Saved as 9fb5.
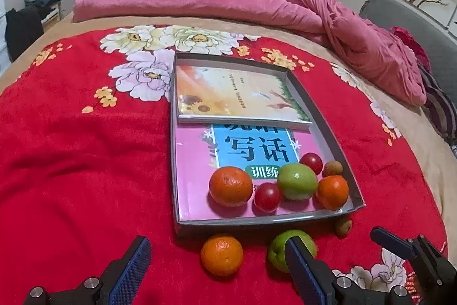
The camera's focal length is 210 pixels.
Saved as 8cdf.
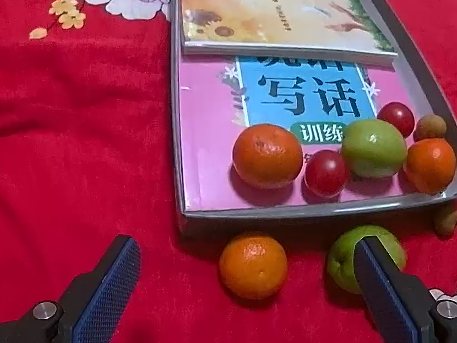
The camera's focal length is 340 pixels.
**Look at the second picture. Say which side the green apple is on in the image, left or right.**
right

